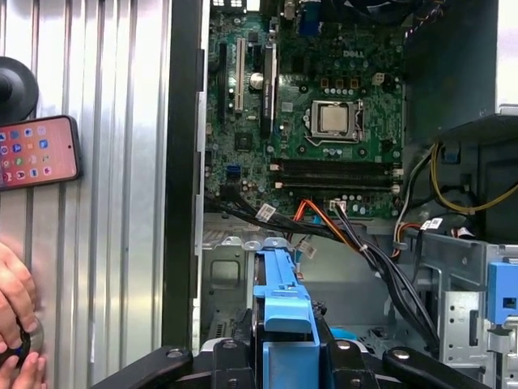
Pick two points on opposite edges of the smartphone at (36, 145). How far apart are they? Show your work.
Real size ≈ 7.8 cm
Edge pixels: (33, 120), (42, 184)
Size in pixels = sqrt((42 - 33)^2 + (184 - 120)^2) = 65 px
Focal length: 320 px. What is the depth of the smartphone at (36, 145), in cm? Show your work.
Distance = focal length * real size / size in pixels = 320 * 7.8 / 65 = 38.4 cm
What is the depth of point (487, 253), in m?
0.252
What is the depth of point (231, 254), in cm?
40.0
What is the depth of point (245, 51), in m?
0.386
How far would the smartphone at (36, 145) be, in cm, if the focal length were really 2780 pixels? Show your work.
Distance = focal length * real size / size in pixels = 2780 * 7.8 / 65 = 333.6 cm
